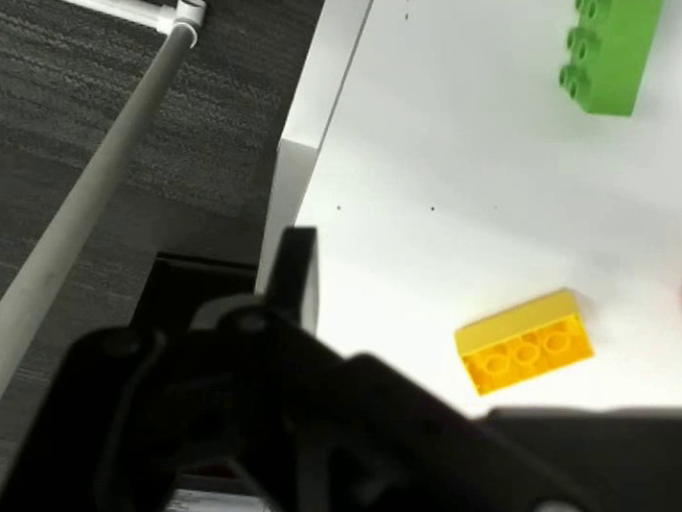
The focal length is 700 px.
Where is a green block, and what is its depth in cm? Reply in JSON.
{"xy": [624, 28], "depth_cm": 26.6}
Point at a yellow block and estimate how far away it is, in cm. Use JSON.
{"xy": [525, 341], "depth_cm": 35.7}
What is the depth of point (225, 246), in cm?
120.9
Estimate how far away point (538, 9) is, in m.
0.296
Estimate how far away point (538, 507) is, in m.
0.069
